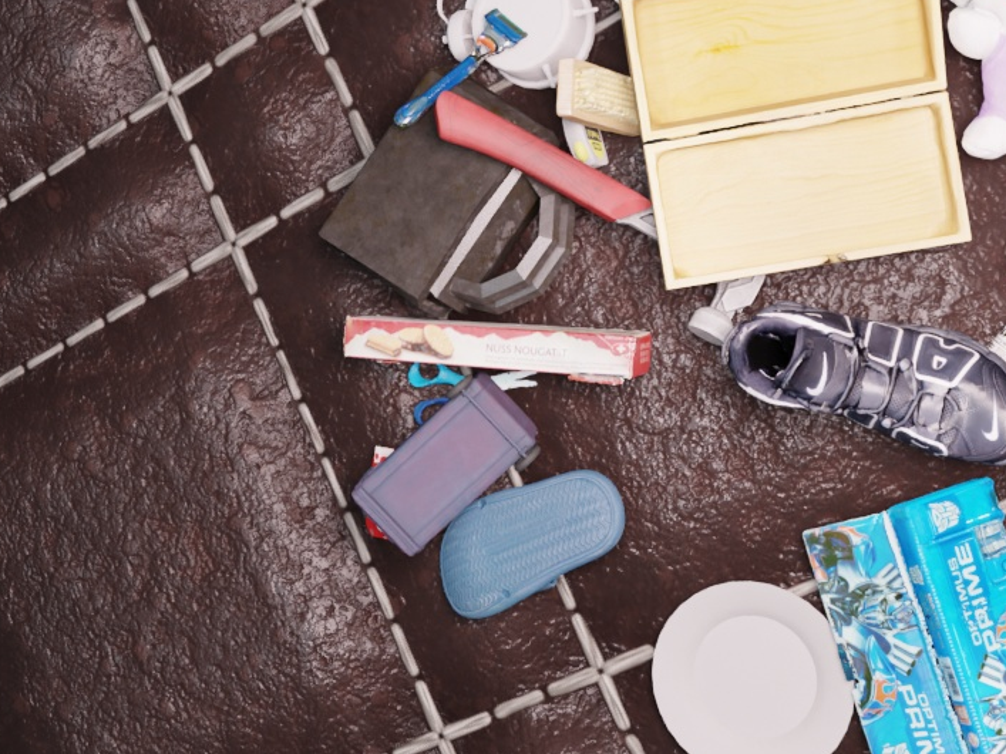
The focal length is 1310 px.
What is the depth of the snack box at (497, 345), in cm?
118.3
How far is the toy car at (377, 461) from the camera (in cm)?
125.5
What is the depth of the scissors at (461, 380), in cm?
123.1
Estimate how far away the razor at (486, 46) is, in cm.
114.8
